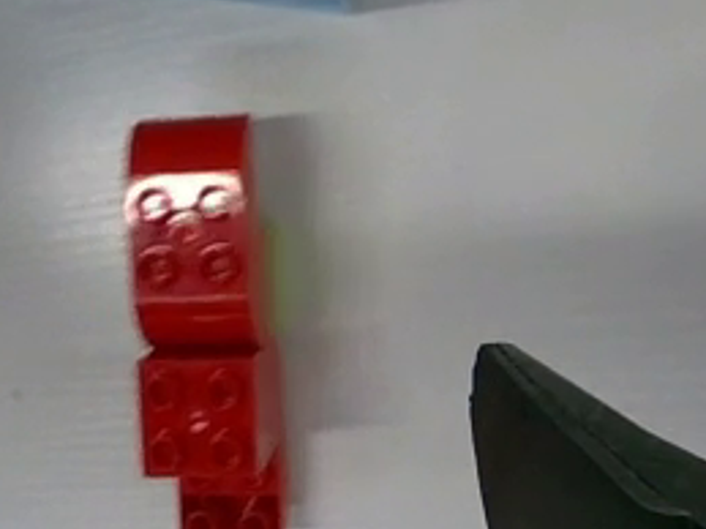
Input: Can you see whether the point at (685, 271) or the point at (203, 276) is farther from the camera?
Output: point at (685, 271)
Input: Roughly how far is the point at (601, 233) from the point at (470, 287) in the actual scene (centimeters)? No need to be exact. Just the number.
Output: 4
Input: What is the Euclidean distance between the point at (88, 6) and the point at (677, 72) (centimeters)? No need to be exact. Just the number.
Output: 18
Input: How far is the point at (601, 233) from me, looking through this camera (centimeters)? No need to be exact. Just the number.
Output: 32
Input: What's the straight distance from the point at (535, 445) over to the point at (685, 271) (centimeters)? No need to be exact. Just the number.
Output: 22
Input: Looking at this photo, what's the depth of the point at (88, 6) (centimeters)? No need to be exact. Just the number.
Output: 33
